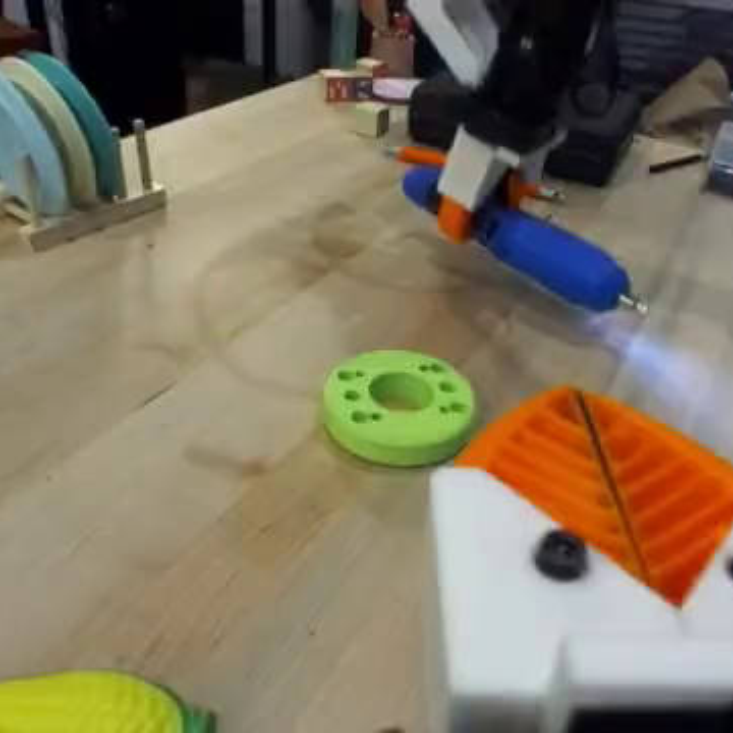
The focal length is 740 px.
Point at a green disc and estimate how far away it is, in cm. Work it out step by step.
Position in the image: (398, 396)
Edges: (324, 408), (475, 408)
Size in the image = 475 - 324 = 151 px
True size ≈ 8.6 cm
Distance from the camera = focal length · true size / size in the image = 740 · 8.6 / 151 = 42.1 cm
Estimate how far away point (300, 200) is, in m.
0.676
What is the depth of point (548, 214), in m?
0.705
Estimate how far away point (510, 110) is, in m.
0.500
